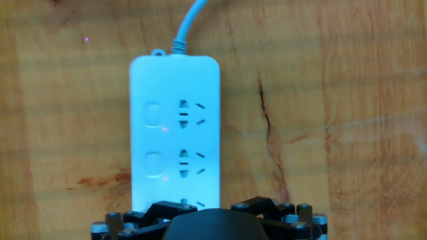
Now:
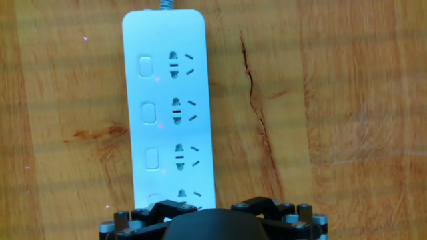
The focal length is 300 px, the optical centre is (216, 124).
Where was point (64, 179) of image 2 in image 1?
[69, 228]
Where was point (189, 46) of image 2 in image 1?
[201, 94]
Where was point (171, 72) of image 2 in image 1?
[184, 121]
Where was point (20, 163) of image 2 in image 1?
[23, 211]
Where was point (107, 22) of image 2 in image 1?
[115, 62]
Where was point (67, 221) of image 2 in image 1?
out of view
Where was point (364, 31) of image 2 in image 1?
[392, 71]
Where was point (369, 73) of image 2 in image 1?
[396, 116]
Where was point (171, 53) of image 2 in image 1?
[182, 101]
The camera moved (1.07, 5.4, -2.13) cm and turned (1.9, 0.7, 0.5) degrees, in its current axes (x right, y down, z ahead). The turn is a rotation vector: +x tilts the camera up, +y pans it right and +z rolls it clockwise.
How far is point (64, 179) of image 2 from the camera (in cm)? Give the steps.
Same point in image 1: (69, 228)
Lens distortion: small
Corrected for the turn = (69, 228) rotated by (-1.9, -0.7, -0.5) degrees = (64, 241)
Shift in y = 241 - 179 = 62 px
Pixels from centre = 241 - 124 = 117 px
Depth = (focal length * move down - pixels from centre * move ahead) / shift = (300 * 5.4 - 117 * (-2.13)) / 62 = (1620 - (-249.21)) / 62 = 1869.21 / 62 = 30.1 cm
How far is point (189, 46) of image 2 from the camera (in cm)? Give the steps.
Same point in image 1: (201, 94)
Lens distortion: small
Corrected for the turn = (201, 94) rotated by (-1.9, -0.7, -0.5) degrees = (197, 104)
Shift in y = 104 - 46 = 58 px
Pixels from centre = 104 - 124 = -20 px
Depth = (focal length * move down - pixels from centre * move ahead) / shift = (300 * 5.4 - (-20) * (-2.13)) / 58 = (1620 - 42.6) / 58 = 1577.4 / 58 = 27.2 cm
